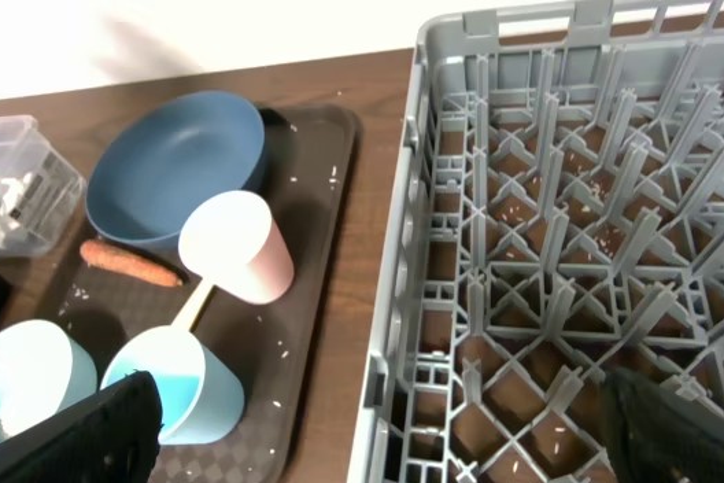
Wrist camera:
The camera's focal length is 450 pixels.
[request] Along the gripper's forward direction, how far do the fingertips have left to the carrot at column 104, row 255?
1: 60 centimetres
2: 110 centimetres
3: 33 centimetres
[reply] 3
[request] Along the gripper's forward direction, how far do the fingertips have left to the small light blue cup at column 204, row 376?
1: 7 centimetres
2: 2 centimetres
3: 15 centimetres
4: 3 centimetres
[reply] 3
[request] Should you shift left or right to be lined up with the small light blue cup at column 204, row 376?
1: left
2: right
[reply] 1
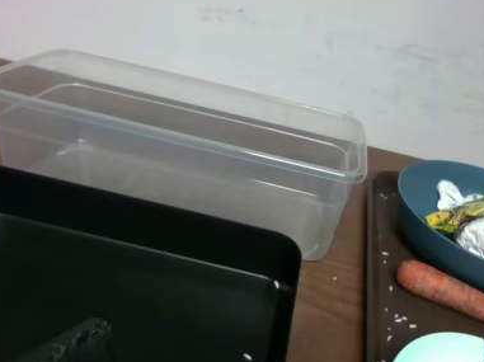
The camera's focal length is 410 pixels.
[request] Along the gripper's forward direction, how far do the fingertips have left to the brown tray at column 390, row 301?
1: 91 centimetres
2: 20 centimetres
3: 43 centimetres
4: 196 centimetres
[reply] 2
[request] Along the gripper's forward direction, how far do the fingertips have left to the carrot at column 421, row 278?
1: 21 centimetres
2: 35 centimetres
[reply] 1
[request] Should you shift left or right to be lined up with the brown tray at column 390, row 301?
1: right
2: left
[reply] 1
